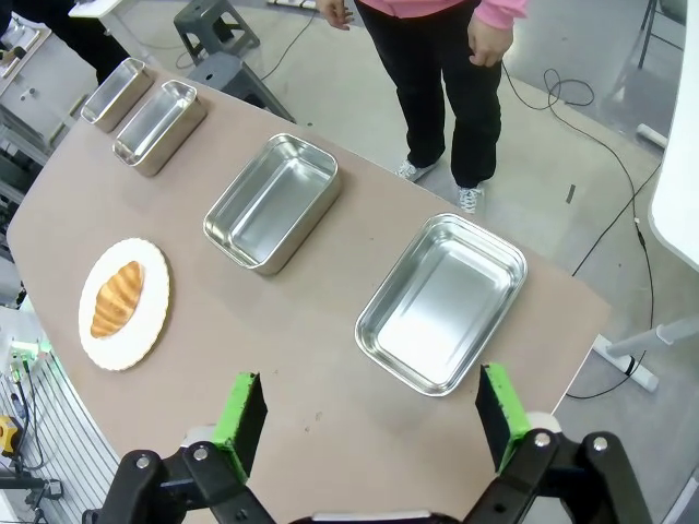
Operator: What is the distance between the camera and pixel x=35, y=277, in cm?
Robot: Pixel x=35, y=277 sits about 68.0cm away.
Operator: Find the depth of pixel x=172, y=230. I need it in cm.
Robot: Close to 60.0cm.
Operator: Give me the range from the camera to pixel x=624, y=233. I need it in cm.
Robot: It's 124.7cm away.
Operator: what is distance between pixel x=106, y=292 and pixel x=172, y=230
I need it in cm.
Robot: Around 14.8cm, point to point.
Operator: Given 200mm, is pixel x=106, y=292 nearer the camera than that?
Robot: No
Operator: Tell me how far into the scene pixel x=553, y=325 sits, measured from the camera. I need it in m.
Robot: Roughly 0.419m from the viewpoint.
